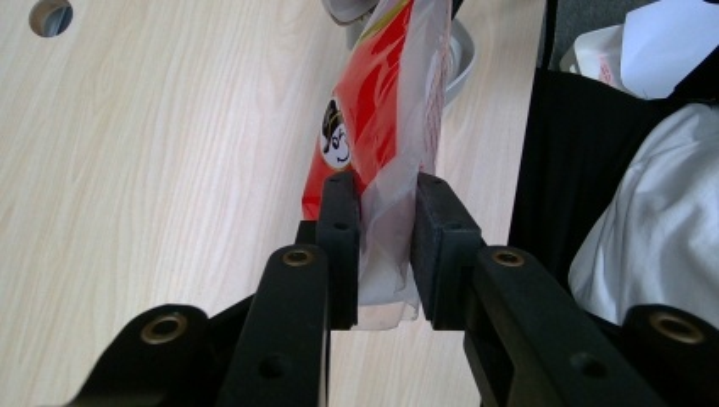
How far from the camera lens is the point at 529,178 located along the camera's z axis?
42.9 cm

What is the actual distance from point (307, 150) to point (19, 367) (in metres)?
0.333

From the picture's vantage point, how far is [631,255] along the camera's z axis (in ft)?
1.111

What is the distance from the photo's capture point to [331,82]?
1.209 ft

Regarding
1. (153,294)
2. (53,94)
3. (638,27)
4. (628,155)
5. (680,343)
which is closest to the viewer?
(680,343)

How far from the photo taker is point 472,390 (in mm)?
319

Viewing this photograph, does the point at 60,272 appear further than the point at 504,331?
Yes

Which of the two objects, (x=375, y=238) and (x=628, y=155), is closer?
(x=375, y=238)

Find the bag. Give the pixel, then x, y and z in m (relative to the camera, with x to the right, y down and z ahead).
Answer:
(382, 178), at (0.006, -0.007, 0.104)

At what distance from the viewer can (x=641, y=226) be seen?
0.339 meters

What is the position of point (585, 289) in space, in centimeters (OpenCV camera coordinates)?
(23.1, 8.7, 37.4)

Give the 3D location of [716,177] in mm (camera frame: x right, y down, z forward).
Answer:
(309, -23, 316)

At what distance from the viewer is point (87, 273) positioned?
1.145ft

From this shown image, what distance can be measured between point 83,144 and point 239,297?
0.225m

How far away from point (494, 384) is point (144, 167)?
384mm

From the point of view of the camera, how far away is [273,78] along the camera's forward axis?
1.220 ft

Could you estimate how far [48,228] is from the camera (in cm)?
35.7

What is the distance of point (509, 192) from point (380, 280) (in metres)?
0.273
